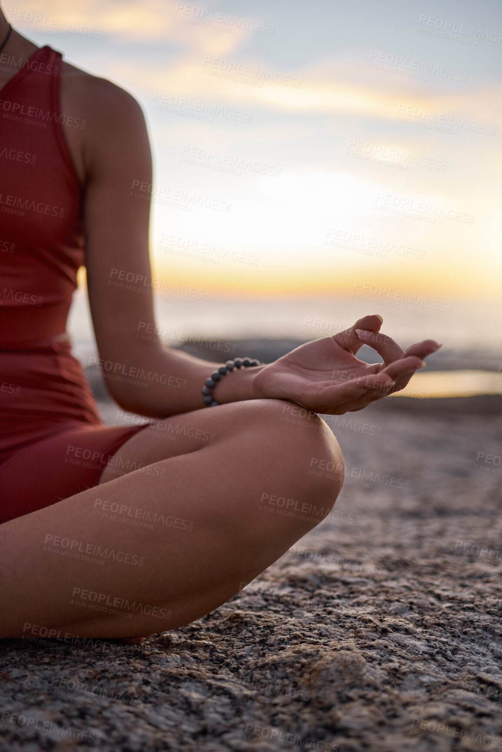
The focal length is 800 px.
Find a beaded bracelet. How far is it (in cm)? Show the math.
Pixel: (224, 373)
Endpoints: (203, 396), (250, 358)
Size in the image = sqrt((250 - 203)**2 + (396 - 358)**2) = 60 px
Actual size ~ 6.0 cm
Distance = focal length * actual size / size in the image = 800 * 6.0 / 60 = 80.0 cm
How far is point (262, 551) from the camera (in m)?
0.670
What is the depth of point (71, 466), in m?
0.739
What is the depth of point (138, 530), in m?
0.651
